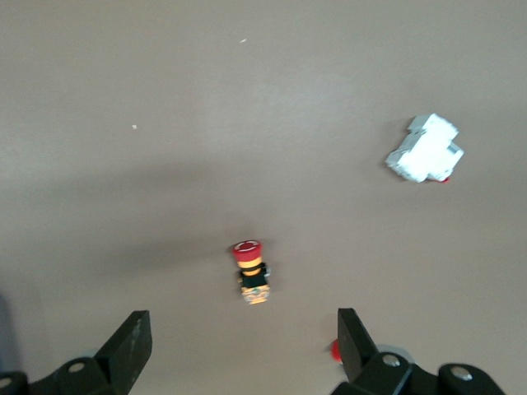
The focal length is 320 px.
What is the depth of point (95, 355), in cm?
11.3
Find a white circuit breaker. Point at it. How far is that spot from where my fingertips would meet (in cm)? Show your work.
Where the fingertips would meet: pixel (244, 314), depth ≈ 16.4 cm
White circuit breaker: pixel (426, 155), depth ≈ 39.2 cm
Forward = object depth − fingertip depth = 39.2 − 16.4 = 22.8 cm
Right of the fingertips ≈ 21.0 cm
Down from the fingertips ≈ -11.3 cm
Straight-line distance = √(forward² + right² + down²) = √(22.8² + 21.0² + (-11.3)²) = 33.0 cm
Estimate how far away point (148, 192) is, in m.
0.40
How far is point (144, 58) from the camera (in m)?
0.37
